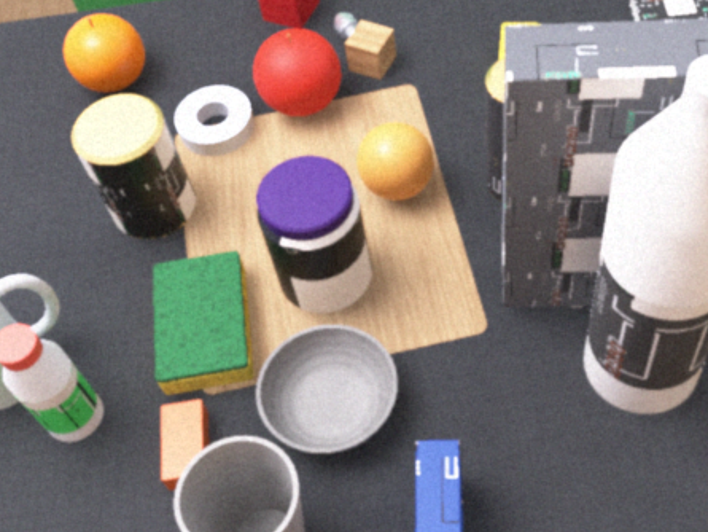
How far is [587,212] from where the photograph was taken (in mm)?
674

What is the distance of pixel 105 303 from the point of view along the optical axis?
0.836m

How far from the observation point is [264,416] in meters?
0.724

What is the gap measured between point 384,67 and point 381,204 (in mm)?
159

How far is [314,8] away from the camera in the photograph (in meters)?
1.007

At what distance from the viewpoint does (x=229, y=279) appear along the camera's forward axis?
800 mm

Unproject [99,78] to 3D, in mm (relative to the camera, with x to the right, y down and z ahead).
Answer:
(-238, -175, 934)

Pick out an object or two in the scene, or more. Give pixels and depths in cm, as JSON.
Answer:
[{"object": "bottle", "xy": [46, 383], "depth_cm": 70.0}, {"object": "block", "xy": [182, 437], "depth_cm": 73.5}, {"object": "cup", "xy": [244, 508], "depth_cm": 70.2}]

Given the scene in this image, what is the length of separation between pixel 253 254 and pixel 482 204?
203mm

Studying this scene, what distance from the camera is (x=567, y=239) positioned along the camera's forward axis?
2.303ft

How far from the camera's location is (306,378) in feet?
2.518

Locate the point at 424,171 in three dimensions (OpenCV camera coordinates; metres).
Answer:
(0.059, -0.080, 0.819)

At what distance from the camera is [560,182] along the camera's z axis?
64.8 cm

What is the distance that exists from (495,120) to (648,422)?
0.852 feet
